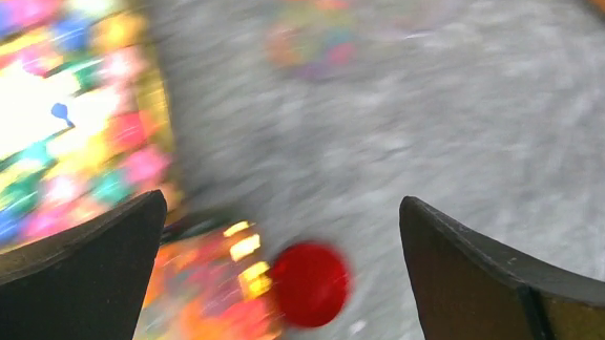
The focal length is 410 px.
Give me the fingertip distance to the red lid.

About 6.8 inches

